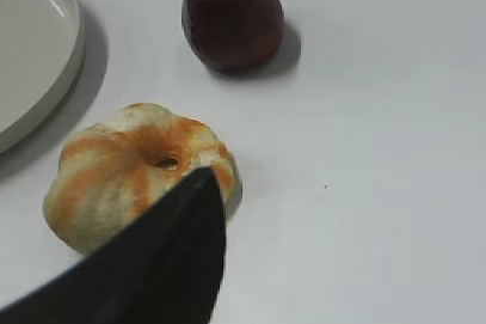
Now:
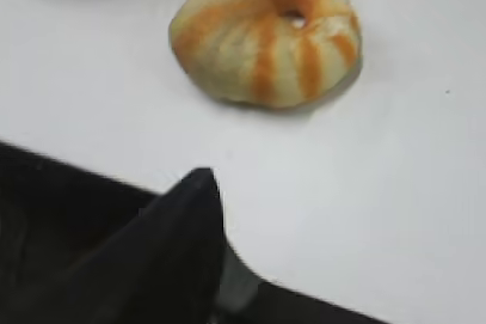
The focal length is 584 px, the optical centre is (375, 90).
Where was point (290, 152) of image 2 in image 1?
hidden
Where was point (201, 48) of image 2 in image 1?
[77, 213]
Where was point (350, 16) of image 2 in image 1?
[219, 147]
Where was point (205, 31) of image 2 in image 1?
[79, 197]
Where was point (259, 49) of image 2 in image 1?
[135, 197]
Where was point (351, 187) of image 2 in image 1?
[258, 302]
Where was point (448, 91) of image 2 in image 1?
[325, 187]
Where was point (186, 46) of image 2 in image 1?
[62, 216]
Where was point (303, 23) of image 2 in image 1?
[177, 165]
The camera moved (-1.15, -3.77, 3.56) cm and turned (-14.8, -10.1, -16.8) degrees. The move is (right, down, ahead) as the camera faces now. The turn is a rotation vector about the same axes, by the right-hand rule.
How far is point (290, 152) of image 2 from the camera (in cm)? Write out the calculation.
In image 1: hidden, so can't triangulate
Estimated depth ≈ 33.4 cm
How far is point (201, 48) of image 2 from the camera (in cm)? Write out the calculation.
In image 1: (77, 213)
Lens distortion: small
With the camera's turn undone = (77, 213) rotated by (14.8, 10.1, 16.8) degrees = (197, -11)
Parallax in y = -11 - 48 = -59 px
Pixels from centre = -11 - 90 = -101 px
Depth = (focal length * move down - pixels from centre * move ahead) / parallax = (584 * (-3.77) - (-101) * 3.56) / (-59) = (-2201.68 - (-359.56)) / (-59) = -1842.12 / (-59) = 31.2 cm
